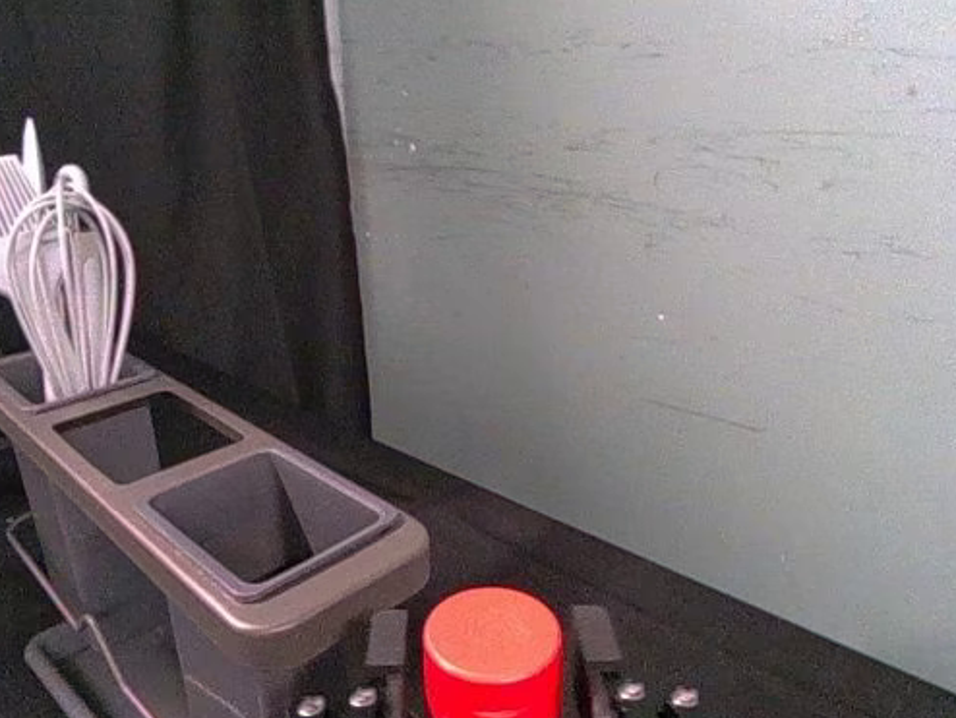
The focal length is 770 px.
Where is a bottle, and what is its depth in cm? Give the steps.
Location: (492, 641)
Opposite edges: (426, 693), (562, 693)
Apparent size = 562 − 426 = 136 px
Physical size ≈ 2.5 cm
Distance = focal length × physical size / apparent size = 770 × 2.5 / 136 = 14.2 cm
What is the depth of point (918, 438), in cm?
61.1
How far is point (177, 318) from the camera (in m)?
0.939
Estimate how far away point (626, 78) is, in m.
0.677
